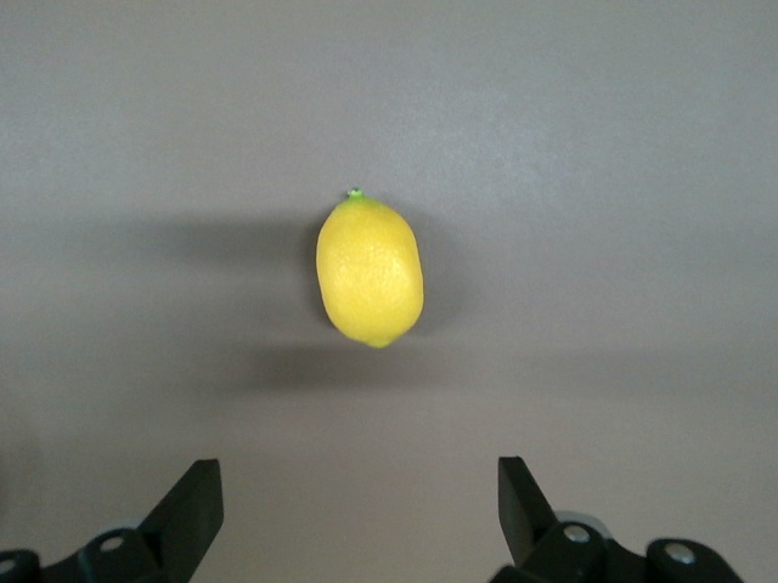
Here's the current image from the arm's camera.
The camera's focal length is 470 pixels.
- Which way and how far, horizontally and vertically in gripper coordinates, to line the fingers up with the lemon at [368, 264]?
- left 0.001 metres / up 0.065 metres
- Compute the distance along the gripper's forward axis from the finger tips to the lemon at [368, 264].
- 0.097 metres
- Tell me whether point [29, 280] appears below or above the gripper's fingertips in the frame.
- above
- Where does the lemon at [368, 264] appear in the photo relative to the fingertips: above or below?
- above
